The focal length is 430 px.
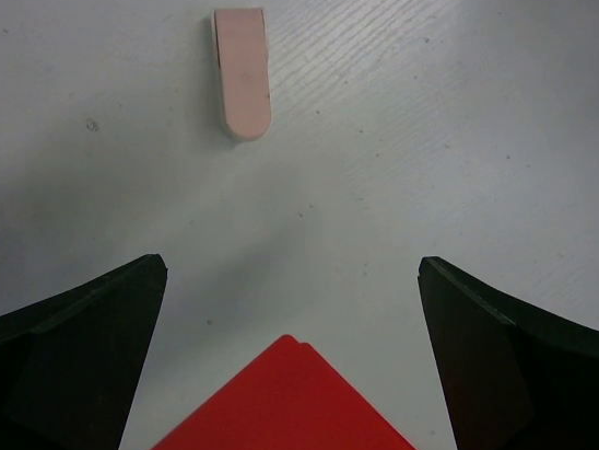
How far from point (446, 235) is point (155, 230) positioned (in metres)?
0.180

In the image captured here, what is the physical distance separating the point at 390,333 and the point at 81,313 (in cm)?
22.7

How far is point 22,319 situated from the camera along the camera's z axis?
90 millimetres

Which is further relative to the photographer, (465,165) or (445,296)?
(465,165)

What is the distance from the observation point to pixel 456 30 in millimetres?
241

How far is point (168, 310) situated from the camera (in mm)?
259

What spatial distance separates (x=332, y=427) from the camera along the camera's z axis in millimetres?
298

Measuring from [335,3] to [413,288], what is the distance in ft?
0.589

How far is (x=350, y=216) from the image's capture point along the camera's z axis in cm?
26.1

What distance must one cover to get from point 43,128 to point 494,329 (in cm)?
23.0

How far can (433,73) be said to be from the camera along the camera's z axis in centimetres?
24.6

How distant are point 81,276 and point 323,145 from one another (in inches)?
6.19

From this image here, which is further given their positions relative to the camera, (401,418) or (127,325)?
(401,418)

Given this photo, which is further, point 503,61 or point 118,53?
point 503,61

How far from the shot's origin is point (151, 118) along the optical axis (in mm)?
228

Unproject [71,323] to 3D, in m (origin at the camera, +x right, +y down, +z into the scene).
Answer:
(-0.049, 0.021, 0.093)

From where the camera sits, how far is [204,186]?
24.3cm

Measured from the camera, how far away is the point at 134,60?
0.720 feet

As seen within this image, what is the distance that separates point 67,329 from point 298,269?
180 mm

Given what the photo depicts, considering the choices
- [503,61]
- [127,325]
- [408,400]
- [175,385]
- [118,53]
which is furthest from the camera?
[408,400]

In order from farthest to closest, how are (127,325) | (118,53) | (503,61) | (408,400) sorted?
1. (408,400)
2. (503,61)
3. (118,53)
4. (127,325)

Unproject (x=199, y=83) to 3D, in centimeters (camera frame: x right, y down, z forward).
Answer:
(-5.3, -7.5, 22.8)

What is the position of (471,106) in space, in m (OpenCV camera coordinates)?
(0.105, -0.072, 0.255)
